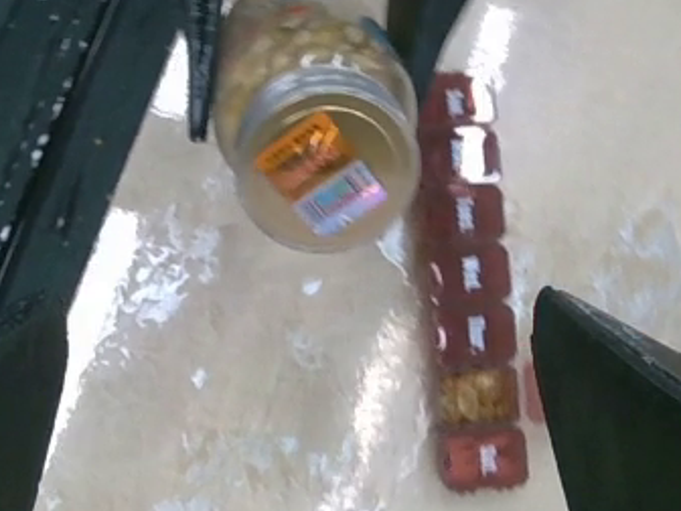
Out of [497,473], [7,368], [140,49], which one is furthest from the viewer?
[140,49]

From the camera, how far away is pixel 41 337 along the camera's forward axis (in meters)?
0.132

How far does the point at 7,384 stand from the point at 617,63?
384mm

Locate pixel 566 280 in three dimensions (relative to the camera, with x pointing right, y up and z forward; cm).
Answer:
(11.4, -1.2, 41.0)

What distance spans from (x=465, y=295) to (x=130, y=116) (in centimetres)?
18.8

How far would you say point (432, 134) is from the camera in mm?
389

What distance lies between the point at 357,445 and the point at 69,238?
0.570ft

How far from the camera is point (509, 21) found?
1.380 ft

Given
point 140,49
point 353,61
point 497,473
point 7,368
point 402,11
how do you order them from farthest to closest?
point 140,49
point 497,473
point 402,11
point 353,61
point 7,368

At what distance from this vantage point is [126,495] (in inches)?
14.95

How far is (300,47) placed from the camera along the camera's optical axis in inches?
7.17

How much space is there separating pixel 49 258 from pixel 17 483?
283mm

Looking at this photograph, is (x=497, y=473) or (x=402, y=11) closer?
(x=402, y=11)

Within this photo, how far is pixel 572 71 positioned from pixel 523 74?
26 millimetres

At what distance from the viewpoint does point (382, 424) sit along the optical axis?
1.294 ft

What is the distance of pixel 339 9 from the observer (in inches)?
7.92

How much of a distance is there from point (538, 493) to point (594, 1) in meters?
0.257

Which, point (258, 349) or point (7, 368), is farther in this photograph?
point (258, 349)

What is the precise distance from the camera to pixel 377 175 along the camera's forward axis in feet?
0.561

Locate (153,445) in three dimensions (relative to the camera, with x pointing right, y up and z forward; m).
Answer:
(-0.090, -0.090, 0.383)

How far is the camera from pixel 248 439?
1.272 ft

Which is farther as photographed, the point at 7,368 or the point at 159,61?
the point at 159,61

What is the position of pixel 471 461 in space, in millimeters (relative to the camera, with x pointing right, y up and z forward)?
(59, -94, 374)
